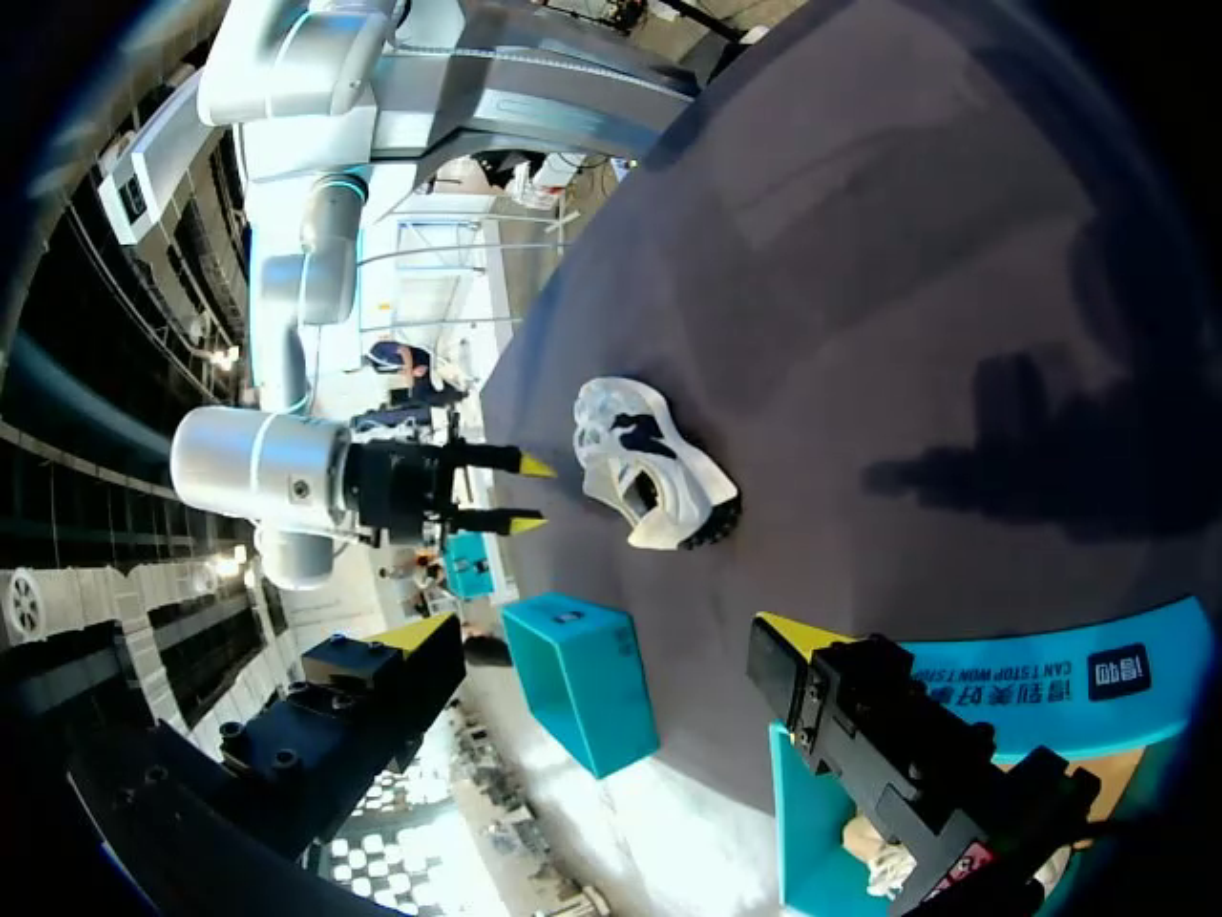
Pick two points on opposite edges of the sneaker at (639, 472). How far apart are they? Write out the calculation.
Actual span ≈ 12.3 cm
Endpoints: (602, 503), (682, 437)
Span in the image = √((682 − 602)² + (503 − 437)²) = 104 px
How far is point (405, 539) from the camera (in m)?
0.281
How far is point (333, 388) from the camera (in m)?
4.560
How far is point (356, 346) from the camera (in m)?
1.780
